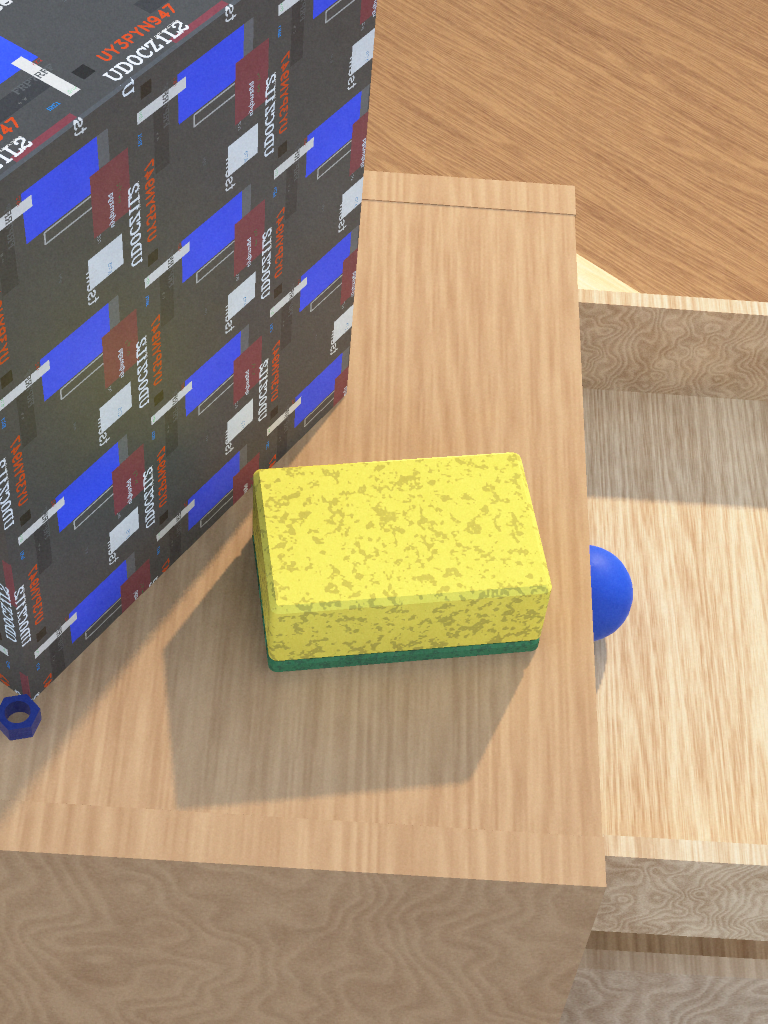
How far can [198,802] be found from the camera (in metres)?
0.603

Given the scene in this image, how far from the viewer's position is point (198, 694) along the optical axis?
24.73 inches

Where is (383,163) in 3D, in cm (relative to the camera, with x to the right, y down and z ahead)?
(-0.1, -54.3, 290.6)

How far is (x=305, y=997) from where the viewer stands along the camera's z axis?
667mm

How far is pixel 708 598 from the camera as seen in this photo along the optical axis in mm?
775

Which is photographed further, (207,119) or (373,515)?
(373,515)

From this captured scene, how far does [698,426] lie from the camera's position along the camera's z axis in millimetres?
834

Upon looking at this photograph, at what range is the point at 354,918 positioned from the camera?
0.617 meters

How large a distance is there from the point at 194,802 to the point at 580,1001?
0.213 metres

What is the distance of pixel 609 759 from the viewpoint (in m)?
0.724

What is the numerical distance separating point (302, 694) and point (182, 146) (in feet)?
0.655

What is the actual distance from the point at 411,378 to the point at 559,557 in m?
0.099

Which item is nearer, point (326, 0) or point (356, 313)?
point (326, 0)

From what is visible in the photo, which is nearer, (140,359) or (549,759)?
(140,359)

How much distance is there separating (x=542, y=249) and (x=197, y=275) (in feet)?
0.797

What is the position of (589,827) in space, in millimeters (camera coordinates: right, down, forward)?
(67, 103, 607)

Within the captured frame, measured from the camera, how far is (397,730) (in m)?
0.625

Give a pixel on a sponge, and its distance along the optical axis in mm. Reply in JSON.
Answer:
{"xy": [397, 561], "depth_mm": 621}
